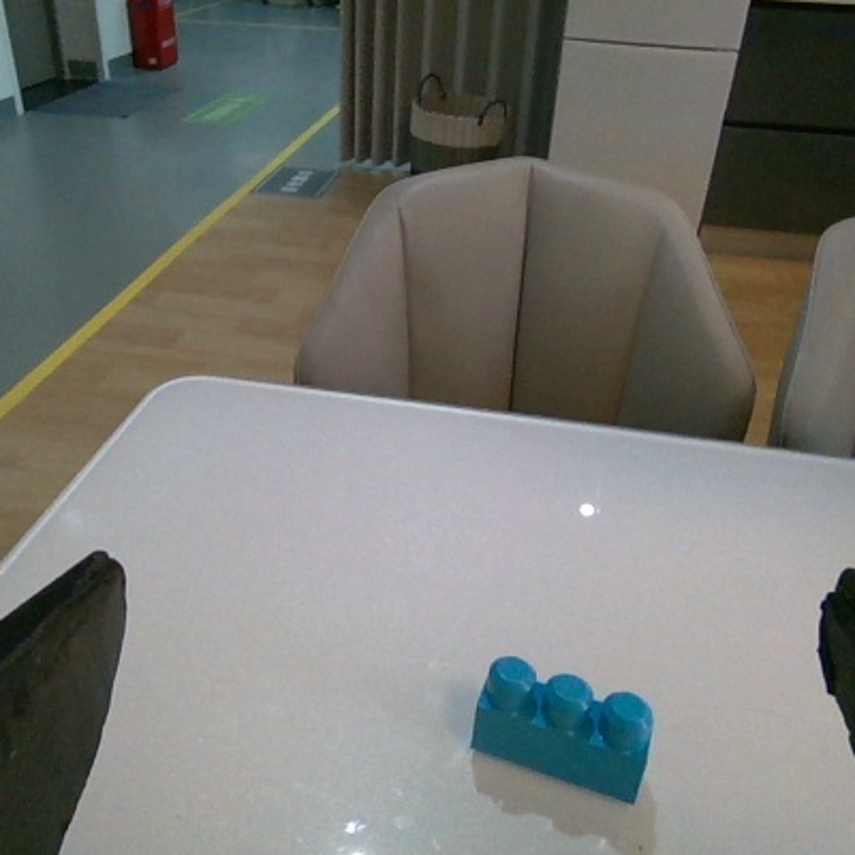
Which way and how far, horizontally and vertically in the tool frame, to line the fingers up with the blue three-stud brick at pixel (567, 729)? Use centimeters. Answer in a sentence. To line the gripper up with the blue three-stud brick at pixel (567, 729) in its own frame, it should move 8.4 centimetres right and 30.1 centimetres down.
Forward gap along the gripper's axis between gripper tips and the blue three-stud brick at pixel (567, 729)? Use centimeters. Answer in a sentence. The fingertips would draw even with the blue three-stud brick at pixel (567, 729) after a forward move of 22.7 centimetres.
